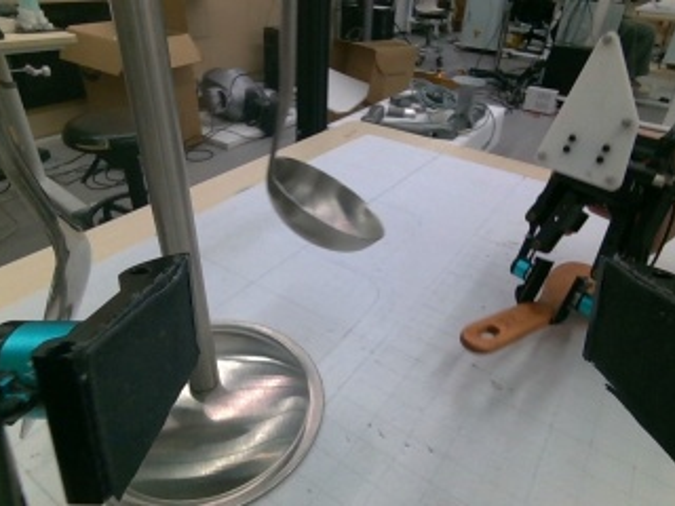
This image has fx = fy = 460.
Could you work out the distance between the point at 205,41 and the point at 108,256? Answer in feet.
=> approx. 9 ft
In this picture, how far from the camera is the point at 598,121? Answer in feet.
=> approx. 1 ft
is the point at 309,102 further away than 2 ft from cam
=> yes
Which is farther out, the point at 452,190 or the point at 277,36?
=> the point at 277,36
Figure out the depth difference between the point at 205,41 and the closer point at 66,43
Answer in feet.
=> approx. 5 ft
